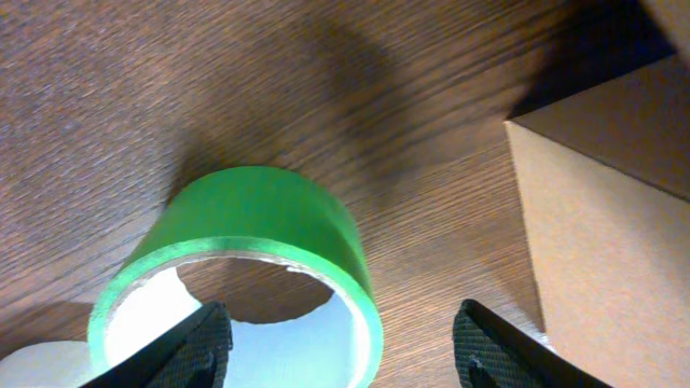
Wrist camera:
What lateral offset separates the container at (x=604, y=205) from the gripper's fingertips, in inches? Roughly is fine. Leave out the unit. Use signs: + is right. +3
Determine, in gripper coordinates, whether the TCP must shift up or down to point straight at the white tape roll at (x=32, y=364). down
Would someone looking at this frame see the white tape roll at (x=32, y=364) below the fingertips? yep
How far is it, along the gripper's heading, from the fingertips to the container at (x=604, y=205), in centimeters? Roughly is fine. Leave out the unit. 1
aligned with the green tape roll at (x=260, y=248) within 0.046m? yep
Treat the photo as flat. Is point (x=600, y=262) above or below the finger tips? above
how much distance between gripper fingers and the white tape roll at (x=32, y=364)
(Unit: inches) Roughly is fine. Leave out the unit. 6
